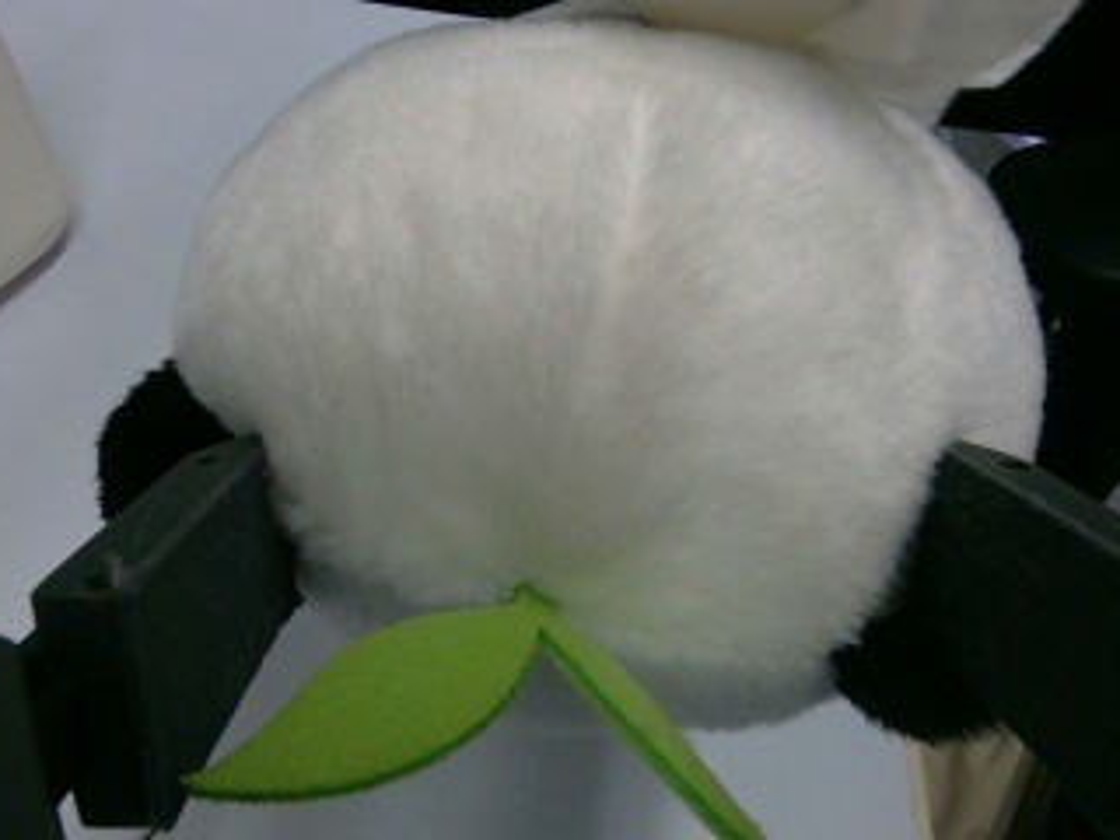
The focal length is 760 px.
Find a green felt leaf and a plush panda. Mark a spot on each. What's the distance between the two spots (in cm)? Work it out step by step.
Green felt leaf: pixel (418, 687), depth ≈ 7.0 cm
Plush panda: pixel (607, 323), depth ≈ 7.4 cm
Difference in the image plane ≈ 3.9 cm
Depth difference = 7.4 − 7.0 = 0.4 cm
Straight-line distance = √(difference in the image plane² + depth difference²) = √(3.9² + 0.4²) = 3.9 cm
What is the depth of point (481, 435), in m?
0.08
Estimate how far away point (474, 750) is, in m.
0.20
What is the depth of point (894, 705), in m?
0.09
